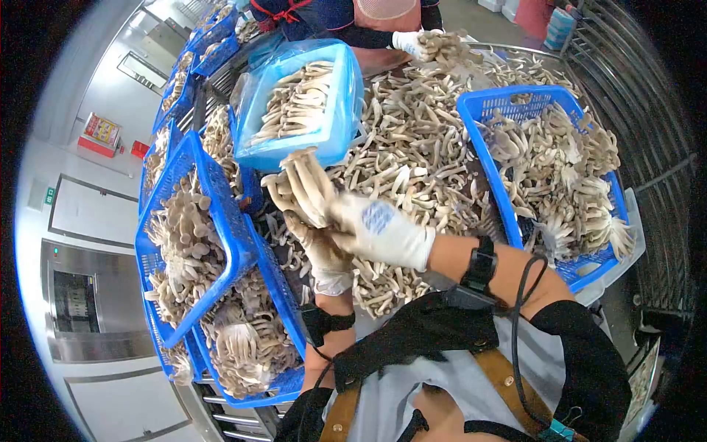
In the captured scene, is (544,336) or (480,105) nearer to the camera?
(544,336)

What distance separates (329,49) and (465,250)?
69.7cm

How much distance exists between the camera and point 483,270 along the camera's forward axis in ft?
0.824

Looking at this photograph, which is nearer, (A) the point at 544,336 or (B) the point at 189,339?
(A) the point at 544,336

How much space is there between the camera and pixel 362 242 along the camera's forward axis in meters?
0.279

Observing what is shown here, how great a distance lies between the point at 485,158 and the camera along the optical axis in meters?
0.455

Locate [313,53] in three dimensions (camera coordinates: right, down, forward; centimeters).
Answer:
(-15.6, -57.1, 56.6)

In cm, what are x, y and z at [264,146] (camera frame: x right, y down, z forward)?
(-24.7, -20.9, 51.8)

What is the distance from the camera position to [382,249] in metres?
0.271

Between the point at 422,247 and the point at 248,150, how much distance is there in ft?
1.726

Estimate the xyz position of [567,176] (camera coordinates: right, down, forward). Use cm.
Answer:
(60.8, -15.2, 44.4)

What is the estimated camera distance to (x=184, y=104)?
1219 millimetres

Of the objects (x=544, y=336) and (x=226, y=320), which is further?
(x=226, y=320)

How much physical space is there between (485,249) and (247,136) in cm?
66.5

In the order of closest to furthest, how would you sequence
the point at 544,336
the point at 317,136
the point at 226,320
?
the point at 544,336 → the point at 317,136 → the point at 226,320

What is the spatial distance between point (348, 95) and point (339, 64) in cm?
10.6

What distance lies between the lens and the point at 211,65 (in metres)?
1.248

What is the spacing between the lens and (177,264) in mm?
406

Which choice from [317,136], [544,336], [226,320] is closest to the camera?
[544,336]

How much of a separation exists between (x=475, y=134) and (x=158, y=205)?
0.998 meters

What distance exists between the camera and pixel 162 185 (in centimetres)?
52.4

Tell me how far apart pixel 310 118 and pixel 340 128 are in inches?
3.31

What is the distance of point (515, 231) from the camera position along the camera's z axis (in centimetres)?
42.5
